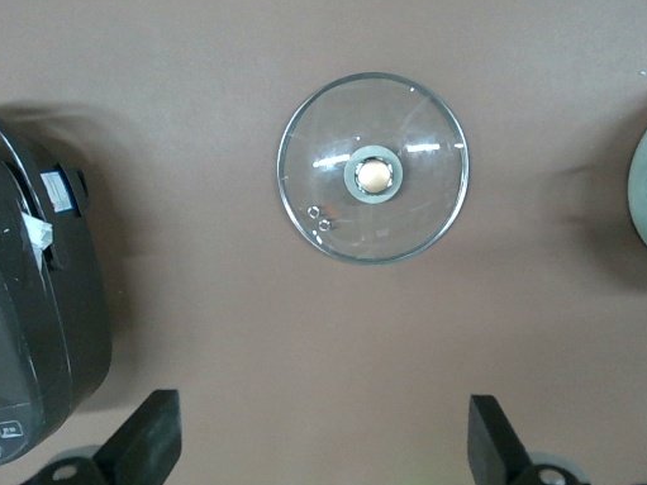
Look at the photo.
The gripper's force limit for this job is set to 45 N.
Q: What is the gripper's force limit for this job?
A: The force limit is 45 N.
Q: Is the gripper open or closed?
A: It is open.
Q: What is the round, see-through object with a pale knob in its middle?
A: It is a clear glass lid, like one for a pot or pan.
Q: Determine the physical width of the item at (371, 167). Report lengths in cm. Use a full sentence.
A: The real-world width of the item at (371, 167) is close to 24.2 cm.
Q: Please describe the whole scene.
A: A round glass lid with a pale knob lies on a plain beige-brown surface. A dark, rounded object with small light labels is partly in view on the left, and the edge of a pale green object shows on the right. Two black gripper fingers are at the bottom.
